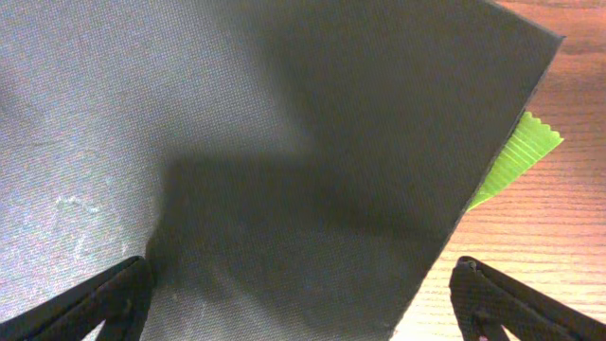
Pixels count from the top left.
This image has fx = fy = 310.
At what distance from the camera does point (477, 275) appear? Looks like 83 millimetres.
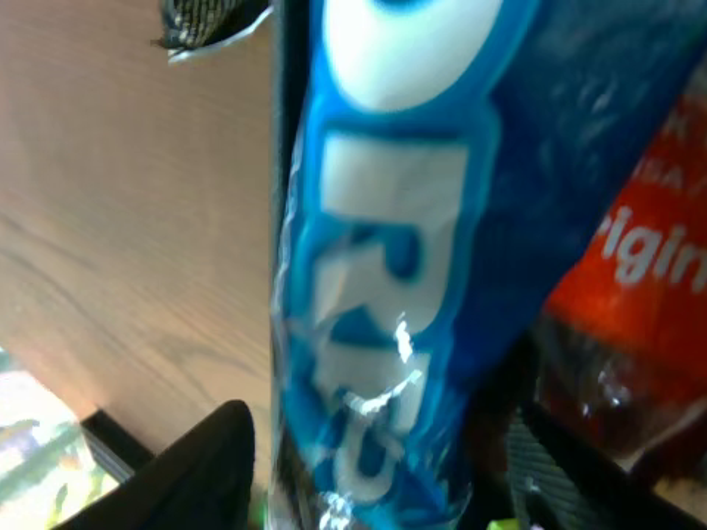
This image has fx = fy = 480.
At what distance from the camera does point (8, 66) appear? Looks like 290 millimetres.
